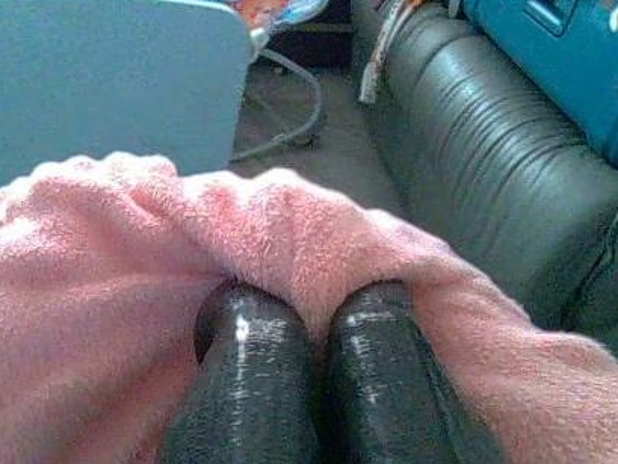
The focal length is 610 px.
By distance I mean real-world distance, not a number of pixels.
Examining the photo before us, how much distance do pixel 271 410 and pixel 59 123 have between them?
589 mm

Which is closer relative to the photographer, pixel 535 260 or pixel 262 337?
pixel 262 337

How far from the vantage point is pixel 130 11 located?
55.0 cm

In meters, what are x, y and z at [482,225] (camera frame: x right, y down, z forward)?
(0.249, -0.008, 0.914)

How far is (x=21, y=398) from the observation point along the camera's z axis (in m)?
0.085

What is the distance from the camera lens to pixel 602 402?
88 millimetres

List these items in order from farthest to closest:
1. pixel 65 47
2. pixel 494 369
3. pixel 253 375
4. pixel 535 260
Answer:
pixel 535 260, pixel 65 47, pixel 494 369, pixel 253 375

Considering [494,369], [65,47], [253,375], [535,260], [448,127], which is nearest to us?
[253,375]

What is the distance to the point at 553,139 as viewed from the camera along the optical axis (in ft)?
2.835

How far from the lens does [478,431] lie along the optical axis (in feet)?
0.223

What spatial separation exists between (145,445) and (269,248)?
0.035 meters

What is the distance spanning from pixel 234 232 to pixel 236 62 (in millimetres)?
523

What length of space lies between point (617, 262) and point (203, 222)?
2.326ft

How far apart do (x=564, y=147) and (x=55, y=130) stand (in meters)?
0.640

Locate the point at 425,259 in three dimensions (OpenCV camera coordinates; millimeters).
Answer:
(17, 4, 95)

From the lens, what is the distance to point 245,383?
0.066 metres

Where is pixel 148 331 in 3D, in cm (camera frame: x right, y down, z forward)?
(-2.6, 1.6, 9.8)

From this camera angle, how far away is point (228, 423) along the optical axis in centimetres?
6.1

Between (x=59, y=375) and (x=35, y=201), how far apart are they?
0.036 m

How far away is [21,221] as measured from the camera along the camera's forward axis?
107 mm

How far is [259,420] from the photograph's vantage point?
0.061 metres

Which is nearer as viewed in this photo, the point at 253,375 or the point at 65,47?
the point at 253,375

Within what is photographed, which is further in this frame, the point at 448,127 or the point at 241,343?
the point at 448,127
